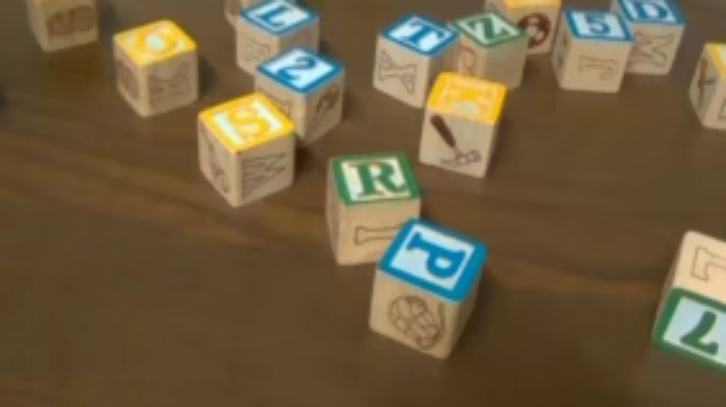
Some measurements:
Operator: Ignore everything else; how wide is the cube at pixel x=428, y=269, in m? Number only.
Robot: 0.032
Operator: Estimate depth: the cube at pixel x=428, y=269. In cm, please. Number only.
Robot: 27.7
